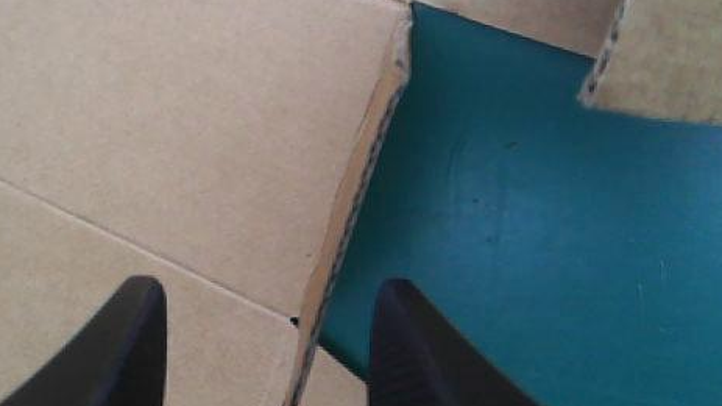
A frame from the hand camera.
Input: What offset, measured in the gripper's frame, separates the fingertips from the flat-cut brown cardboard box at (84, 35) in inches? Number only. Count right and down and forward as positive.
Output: (-2.3, -0.6, +5.4)
